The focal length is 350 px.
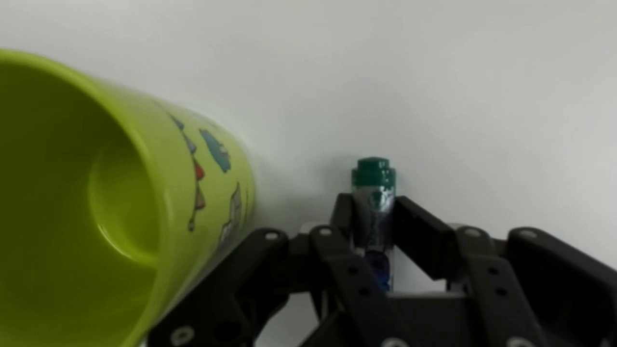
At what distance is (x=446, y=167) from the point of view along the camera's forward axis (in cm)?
17.2

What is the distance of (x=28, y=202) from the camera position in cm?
13.5

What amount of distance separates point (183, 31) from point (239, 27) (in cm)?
2.8

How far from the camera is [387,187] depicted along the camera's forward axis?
15.0 cm

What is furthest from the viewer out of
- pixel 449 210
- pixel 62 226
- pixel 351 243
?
pixel 449 210

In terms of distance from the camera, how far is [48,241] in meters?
0.143

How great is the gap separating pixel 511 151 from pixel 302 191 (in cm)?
10.3

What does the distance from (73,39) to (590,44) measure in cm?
24.9

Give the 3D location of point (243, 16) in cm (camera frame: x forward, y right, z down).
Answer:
(17.2, -3.2, -7.7)

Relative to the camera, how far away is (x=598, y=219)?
17.1cm

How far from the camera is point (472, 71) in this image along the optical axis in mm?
169

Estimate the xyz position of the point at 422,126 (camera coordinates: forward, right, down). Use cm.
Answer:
(17.2, 5.4, -2.4)

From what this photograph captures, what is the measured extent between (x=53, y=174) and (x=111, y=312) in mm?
61

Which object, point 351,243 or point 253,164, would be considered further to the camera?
point 253,164

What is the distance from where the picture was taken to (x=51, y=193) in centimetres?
14.7

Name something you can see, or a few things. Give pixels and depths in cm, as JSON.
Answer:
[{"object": "pen", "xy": [373, 172], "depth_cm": 15.0}, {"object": "cup", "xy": [212, 139], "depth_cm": 13.1}]

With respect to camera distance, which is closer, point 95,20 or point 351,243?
point 351,243

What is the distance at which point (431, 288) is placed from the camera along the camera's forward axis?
10.9 cm
